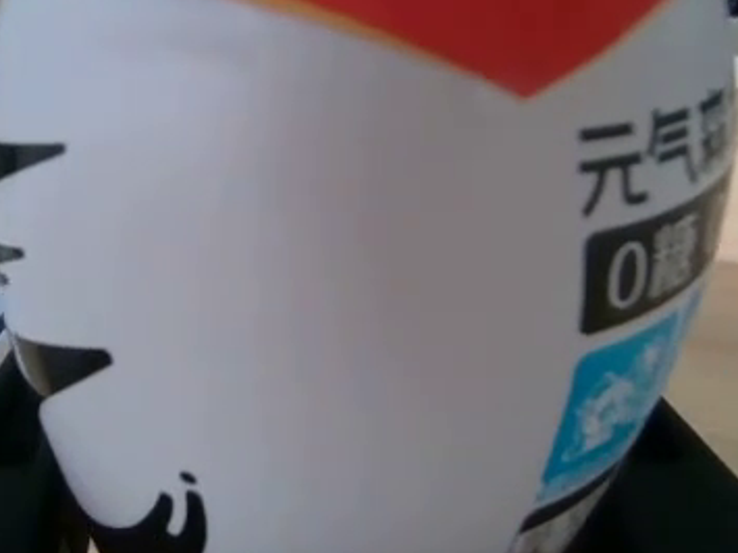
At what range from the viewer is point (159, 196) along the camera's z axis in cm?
5.2

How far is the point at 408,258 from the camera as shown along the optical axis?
0.181 ft

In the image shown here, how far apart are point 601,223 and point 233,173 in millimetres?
31

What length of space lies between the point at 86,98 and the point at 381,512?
1.77 inches

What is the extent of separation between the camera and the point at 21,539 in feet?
0.215

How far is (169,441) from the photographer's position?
6.1 cm

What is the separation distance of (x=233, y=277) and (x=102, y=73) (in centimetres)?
2.0

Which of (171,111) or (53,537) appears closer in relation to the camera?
(171,111)

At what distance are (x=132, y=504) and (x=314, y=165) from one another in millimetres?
40

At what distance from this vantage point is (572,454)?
0.068 meters

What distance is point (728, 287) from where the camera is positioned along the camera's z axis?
0.534 metres

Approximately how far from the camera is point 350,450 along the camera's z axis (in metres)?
0.060

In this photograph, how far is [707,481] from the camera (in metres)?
0.087

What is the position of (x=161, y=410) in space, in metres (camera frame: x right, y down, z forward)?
(-0.019, 0.012, 0.060)

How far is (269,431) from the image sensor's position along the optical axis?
0.059 m

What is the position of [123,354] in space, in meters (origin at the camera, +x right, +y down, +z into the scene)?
(-0.022, 0.007, 0.059)

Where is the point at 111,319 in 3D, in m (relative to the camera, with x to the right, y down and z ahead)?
(-0.023, 0.004, 0.058)

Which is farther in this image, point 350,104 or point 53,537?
point 53,537
